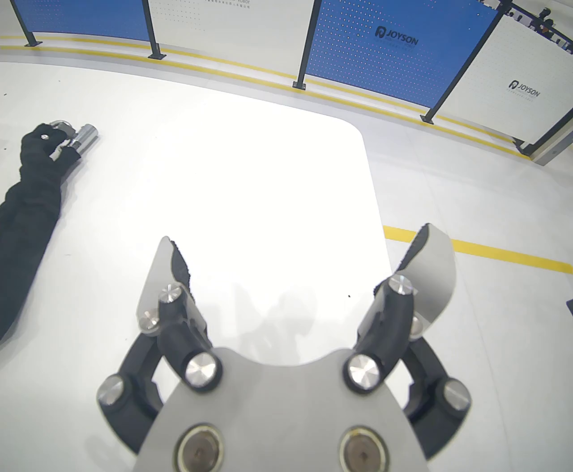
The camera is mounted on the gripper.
**Question:** From the viewpoint of this shot, is the spot at column 319, row 434 under 0.02 metres away?
[A] No
[B] Yes
**Answer:** A

**Question:** Which has more distance from the camera: the spot at column 508, row 132 or the metal barrel at column 85, row 132?
[A] the metal barrel at column 85, row 132
[B] the spot at column 508, row 132
**Answer:** B

**Question:** Distance from camera to the spot at column 503, row 340: does it exceed 2 metres?
[A] No
[B] Yes
**Answer:** A

**Question:** Tell me which of the spot at column 361, row 100 and the spot at column 386, row 15 is more distant from the lens.
[A] the spot at column 386, row 15
[B] the spot at column 361, row 100
**Answer:** B

**Question:** does the spot at column 503, row 421 sit further than 0.3 metres away from the lens
[A] No
[B] Yes
**Answer:** B

**Question:** Camera distance of the spot at column 294, row 79?
[A] 3.38 metres
[B] 2.21 metres
[C] 5.19 metres
**Answer:** B

